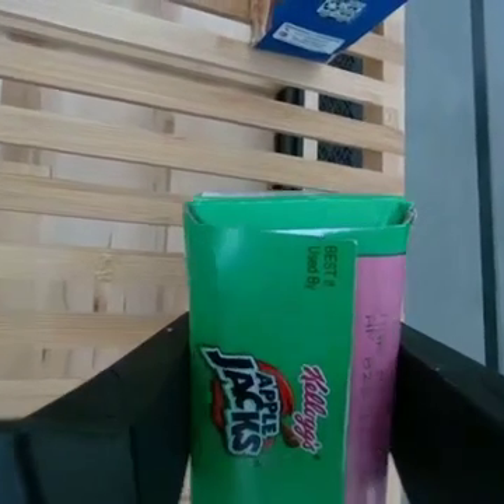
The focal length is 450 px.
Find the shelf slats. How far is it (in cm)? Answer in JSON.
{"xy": [0, 189], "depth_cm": 17.7}
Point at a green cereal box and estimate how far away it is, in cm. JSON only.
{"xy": [289, 366], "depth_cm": 7.8}
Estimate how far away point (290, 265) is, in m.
0.075
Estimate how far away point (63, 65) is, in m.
0.189
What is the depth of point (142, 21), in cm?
20.2
